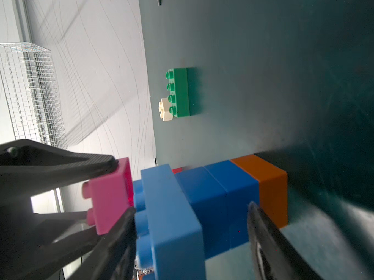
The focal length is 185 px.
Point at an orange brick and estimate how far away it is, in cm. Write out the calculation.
Position in the image: (269, 188)
Endpoints: (259, 192), (286, 173)
Span in pixels = sqrt((286 - 259)^2 + (192 - 173)^2) = 33 px
Real span ≈ 1.9 cm
Depth = focal length * real span / span in pixels = 185 * 1.9 / 33 = 10.7 cm
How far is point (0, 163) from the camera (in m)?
0.123
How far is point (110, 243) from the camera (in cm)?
7.4
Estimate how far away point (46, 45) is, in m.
0.715
